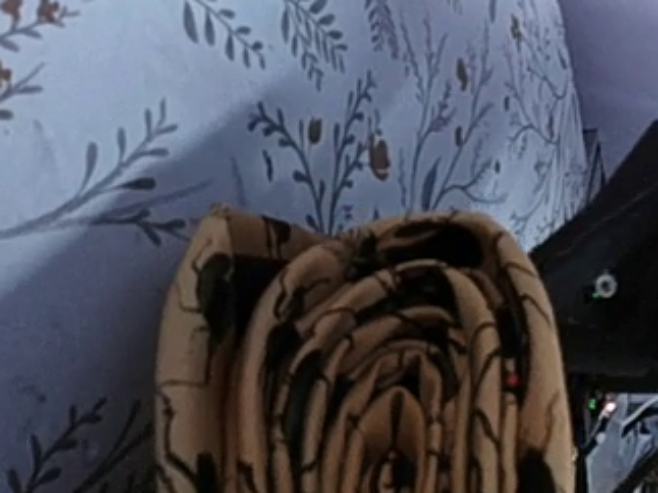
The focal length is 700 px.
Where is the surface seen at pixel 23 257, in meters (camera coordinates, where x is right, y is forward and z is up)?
(-0.040, 0.086, -0.002)

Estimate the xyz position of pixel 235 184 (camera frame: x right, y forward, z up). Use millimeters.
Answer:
(-17, 127, 11)

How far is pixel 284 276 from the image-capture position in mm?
100

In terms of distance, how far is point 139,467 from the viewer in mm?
103

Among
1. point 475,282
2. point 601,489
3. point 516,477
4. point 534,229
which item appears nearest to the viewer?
point 516,477

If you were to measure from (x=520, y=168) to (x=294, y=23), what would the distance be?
0.622 ft

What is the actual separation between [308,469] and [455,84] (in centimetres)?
17.9

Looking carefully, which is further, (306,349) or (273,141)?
(273,141)

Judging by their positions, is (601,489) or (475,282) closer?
(475,282)

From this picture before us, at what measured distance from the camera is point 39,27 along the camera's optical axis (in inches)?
3.44

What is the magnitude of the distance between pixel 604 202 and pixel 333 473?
88 mm

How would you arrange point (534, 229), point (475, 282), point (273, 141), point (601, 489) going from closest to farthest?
point (475, 282) → point (273, 141) → point (534, 229) → point (601, 489)

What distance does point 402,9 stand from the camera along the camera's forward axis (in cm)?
19.8

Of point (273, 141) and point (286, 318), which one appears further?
point (273, 141)

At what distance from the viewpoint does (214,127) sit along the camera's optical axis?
0.401 feet

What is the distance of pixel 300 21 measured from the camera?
0.147 meters

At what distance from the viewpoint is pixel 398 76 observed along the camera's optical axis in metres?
0.192

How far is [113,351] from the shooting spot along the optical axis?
0.328 ft

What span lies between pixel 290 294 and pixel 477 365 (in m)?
0.028

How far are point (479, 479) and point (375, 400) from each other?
1.8 centimetres

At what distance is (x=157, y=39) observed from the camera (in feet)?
0.355

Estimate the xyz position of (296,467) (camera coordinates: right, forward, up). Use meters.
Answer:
(-0.004, 0.086, -0.028)

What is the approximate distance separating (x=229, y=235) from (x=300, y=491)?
0.039 m
